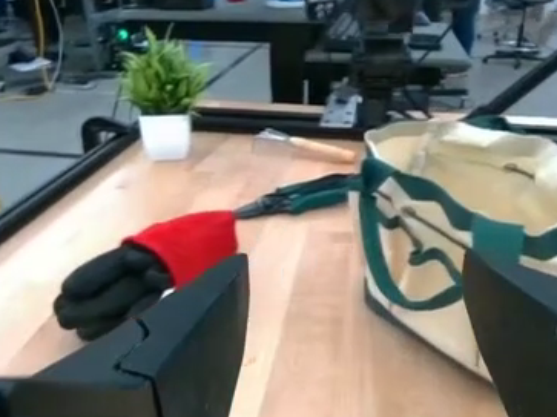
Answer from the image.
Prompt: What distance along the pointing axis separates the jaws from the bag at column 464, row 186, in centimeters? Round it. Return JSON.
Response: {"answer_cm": 28}

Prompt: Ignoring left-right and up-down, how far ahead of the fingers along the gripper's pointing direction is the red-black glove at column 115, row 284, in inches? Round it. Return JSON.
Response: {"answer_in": 8}

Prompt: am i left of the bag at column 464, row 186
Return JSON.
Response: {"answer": true}

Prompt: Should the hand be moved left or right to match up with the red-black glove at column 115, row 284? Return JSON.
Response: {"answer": "left"}

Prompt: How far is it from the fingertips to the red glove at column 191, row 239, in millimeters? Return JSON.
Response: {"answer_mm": 314}

